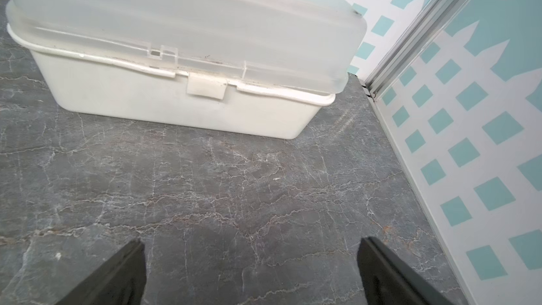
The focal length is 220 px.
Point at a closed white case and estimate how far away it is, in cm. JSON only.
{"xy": [180, 102], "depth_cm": 21.0}
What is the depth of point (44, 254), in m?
0.135
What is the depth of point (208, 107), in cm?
22.0
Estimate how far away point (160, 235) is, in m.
0.162
